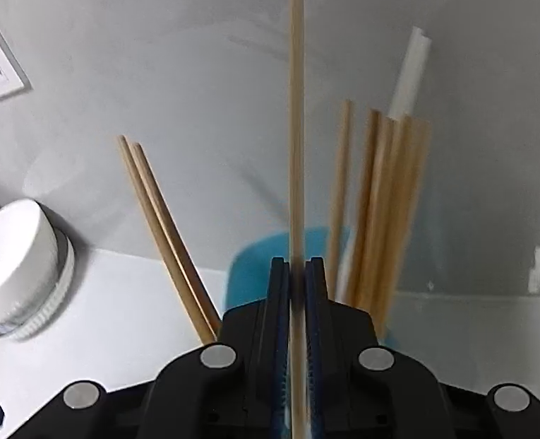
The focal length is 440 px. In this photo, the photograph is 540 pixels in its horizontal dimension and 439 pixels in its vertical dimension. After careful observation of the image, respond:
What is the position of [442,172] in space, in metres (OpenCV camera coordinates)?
(0.098, -0.025, 0.234)

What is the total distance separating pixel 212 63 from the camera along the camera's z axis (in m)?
0.235

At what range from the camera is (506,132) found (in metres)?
0.196

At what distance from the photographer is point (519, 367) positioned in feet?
0.871

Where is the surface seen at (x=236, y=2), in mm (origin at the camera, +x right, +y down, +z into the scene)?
(-18, -108, 198)

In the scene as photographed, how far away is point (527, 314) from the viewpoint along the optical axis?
0.943 feet

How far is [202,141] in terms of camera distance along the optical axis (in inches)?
11.52

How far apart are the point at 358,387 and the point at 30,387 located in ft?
1.590

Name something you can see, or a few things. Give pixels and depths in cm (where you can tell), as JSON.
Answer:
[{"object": "holder", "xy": [251, 261], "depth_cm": 26.3}, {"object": "single wooden chopstick", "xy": [297, 130]}]

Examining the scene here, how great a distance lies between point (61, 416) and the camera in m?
0.067

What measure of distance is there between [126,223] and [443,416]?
418 mm

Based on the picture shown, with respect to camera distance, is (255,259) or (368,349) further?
(255,259)

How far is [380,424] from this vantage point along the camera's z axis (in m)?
0.071

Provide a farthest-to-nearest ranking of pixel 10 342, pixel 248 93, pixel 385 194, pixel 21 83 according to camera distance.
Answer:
pixel 10 342
pixel 21 83
pixel 248 93
pixel 385 194

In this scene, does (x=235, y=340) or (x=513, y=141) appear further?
(x=513, y=141)

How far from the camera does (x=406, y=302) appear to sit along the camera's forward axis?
340mm

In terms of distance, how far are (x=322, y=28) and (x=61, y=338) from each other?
1.469 ft

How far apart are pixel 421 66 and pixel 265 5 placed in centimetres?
8.1
